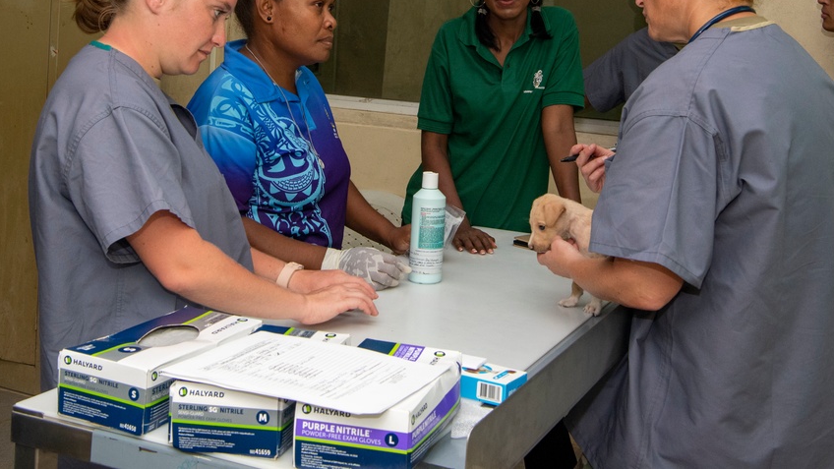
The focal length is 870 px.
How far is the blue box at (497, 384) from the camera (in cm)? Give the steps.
Opposite edges: (462, 368), (524, 383)
Actual span ≈ 9.7 cm
Span in the image = sqrt((524 - 462)^2 + (383 - 368)^2) = 64 px
Distance from the camera = focal length * actual span / span in the image = 870 * 9.7 / 64 = 131.9 cm
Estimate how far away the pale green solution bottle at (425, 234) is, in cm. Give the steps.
Opposite edges: (430, 171), (425, 284)
Actual span ≈ 26.0 cm
Span in the image = sqrt((430 - 425)^2 + (284 - 171)^2) = 113 px
Distance from the camera = focal length * actual span / span in the image = 870 * 26.0 / 113 = 200.2 cm
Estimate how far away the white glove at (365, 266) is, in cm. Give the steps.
Opposite edges: (325, 252), (406, 277)
Actual span ≈ 19.0 cm
Span in the image = sqrt((406 - 325)^2 + (277 - 252)^2) = 85 px
Distance from the camera = focal length * actual span / span in the image = 870 * 19.0 / 85 = 194.5 cm
